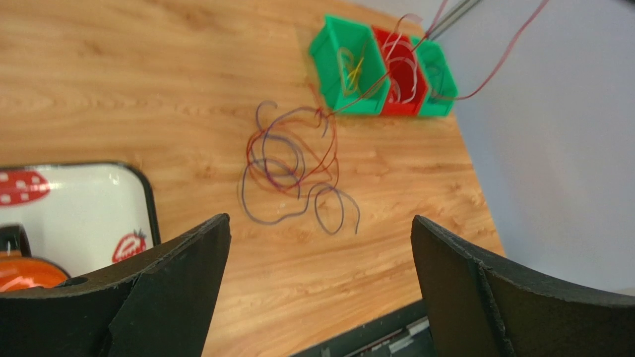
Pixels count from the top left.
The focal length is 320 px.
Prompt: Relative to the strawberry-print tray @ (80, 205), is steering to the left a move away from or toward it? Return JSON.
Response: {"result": "toward"}

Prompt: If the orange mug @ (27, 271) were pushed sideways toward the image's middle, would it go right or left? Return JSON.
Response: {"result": "right"}

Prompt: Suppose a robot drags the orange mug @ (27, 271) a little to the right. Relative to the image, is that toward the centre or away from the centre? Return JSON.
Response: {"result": "toward the centre"}

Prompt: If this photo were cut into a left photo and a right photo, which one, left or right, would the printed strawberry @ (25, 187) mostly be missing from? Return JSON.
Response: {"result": "right"}

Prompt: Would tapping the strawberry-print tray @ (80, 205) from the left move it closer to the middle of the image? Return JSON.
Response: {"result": "yes"}

